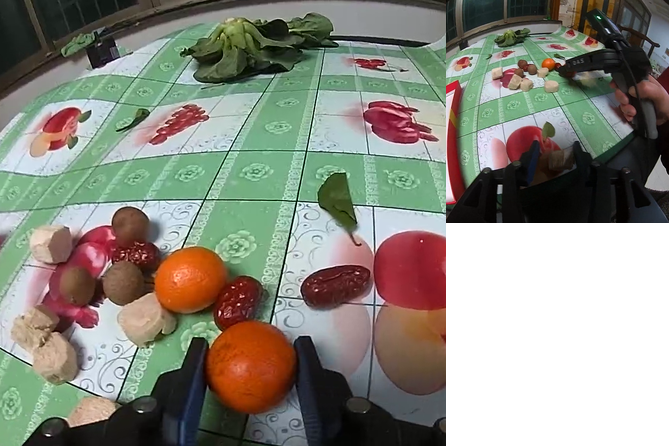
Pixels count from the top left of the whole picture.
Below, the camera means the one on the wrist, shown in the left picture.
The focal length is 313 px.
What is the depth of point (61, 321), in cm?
15.8
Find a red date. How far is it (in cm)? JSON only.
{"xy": [237, 301], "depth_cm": 12.9}
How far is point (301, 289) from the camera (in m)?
0.134
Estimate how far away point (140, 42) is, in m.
1.021
